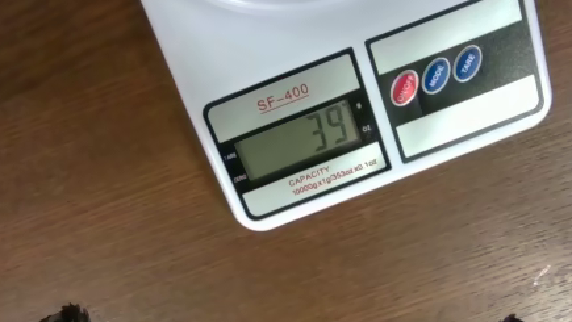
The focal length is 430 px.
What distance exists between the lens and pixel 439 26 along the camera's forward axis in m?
0.18

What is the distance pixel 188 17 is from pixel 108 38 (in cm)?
5.1

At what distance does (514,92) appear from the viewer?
186mm

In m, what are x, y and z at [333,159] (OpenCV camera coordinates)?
(0.021, 0.000, 0.190)

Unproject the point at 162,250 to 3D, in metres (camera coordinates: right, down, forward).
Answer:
(-0.061, 0.044, 0.211)

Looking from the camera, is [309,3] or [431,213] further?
[431,213]

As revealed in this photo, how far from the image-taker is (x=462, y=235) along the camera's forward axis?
0.21 metres

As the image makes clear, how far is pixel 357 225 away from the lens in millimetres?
210

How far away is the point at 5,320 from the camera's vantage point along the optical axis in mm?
215

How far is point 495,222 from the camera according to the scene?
0.686 ft

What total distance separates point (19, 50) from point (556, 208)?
271 mm

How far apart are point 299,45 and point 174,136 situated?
7.4 cm

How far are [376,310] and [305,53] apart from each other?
132 mm

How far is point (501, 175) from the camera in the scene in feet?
0.68

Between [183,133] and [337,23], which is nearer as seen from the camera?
[337,23]

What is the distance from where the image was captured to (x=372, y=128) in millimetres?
188

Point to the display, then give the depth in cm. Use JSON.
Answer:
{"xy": [299, 149], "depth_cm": 18.8}
